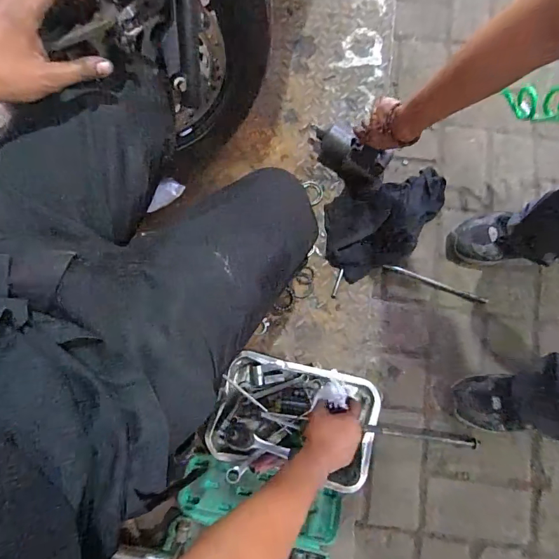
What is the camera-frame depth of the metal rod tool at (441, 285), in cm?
79.7
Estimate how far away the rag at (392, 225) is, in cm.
80.6
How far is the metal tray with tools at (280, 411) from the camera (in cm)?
71.5
